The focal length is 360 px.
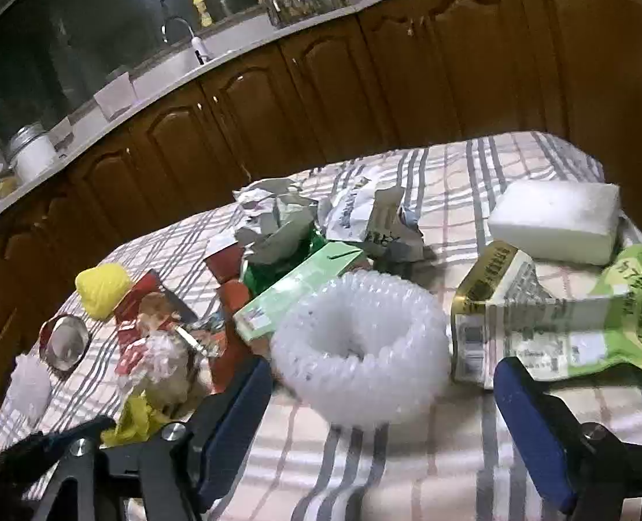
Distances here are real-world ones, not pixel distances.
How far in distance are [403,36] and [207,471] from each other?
4.180 feet

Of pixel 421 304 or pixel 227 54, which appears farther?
pixel 227 54

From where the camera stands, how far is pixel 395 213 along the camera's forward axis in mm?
213

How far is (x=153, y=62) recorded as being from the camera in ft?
5.031

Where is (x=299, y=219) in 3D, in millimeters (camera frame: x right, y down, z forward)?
(-15, -28, 246)

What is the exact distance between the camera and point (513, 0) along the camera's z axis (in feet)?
1.732

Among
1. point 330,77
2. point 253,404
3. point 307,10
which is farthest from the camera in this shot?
point 307,10

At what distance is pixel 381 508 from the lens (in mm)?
115

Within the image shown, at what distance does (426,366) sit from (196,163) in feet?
4.687

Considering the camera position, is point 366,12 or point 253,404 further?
point 366,12

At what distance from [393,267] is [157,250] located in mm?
399

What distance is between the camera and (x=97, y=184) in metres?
1.296

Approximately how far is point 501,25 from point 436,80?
38.8 cm

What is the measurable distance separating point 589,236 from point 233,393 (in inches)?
7.10

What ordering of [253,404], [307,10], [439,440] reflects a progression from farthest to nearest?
[307,10] → [439,440] → [253,404]

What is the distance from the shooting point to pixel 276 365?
0.158m

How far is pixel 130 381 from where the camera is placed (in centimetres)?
20.7

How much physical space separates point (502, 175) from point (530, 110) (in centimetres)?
60.7

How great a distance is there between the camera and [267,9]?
1.467 metres

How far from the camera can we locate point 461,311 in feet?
0.505

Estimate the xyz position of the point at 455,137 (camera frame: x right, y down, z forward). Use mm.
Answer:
(438, -417, 1087)

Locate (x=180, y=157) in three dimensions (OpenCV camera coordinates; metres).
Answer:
(-0.584, -0.414, 1.344)

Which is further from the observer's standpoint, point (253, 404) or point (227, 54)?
point (227, 54)
